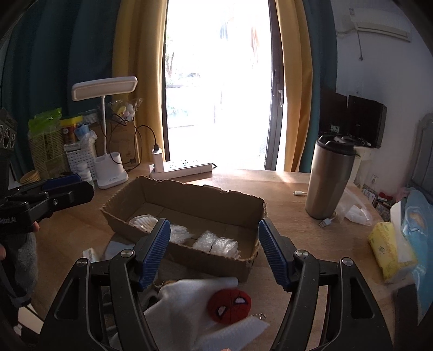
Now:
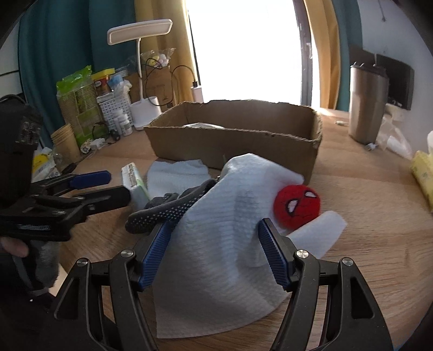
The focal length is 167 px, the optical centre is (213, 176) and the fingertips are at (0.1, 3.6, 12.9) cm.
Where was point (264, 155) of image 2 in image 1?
[200, 269]
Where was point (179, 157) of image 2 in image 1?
[132, 240]
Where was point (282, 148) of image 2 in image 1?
[217, 263]
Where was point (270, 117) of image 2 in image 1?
[221, 206]
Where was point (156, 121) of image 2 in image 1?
[112, 200]
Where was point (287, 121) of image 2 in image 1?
[237, 212]
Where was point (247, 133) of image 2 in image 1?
[186, 248]
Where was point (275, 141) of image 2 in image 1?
[211, 258]
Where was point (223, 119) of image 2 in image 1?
[177, 200]
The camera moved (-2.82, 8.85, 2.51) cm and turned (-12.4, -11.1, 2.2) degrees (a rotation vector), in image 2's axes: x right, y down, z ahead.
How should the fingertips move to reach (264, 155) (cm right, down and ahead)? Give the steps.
In image 1: (200, 269)
Lens distortion: too large to triangulate
Depth ≈ 18.2 cm
Right of the camera ≈ 5.7 cm
Down from the camera ≈ -2.4 cm
From the fingertips = (right, down, depth) - fingertips = (5.7, -2.4, 18.2) - (0.1, 3.6, 12.9) = (5.6, -6.0, 5.3) cm
Would the fingertips close on that exact spot? no
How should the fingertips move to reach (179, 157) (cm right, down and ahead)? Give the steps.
In image 1: (132, 240)
Lens distortion: too large to triangulate
Depth ≈ 26.6 cm
Right of the camera ≈ -5.6 cm
Down from the camera ≈ -3.2 cm
From the fingertips = (right, down, depth) - fingertips = (-5.6, -3.2, 26.6) - (0.1, 3.6, 12.9) = (-5.7, -6.8, 13.7) cm
Would the fingertips close on that exact spot? no
